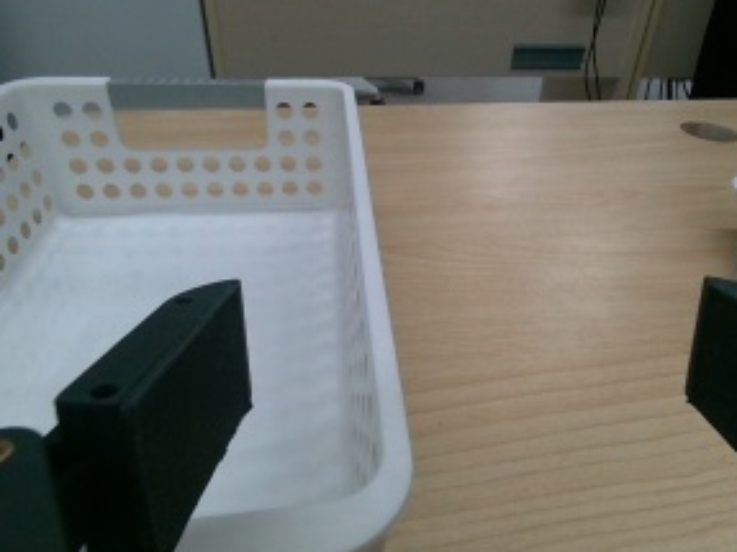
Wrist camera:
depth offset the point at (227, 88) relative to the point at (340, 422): 0.092 metres
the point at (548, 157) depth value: 0.414 metres
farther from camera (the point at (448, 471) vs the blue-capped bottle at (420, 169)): Blue-capped bottle not visible
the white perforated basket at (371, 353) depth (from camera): 0.133 metres
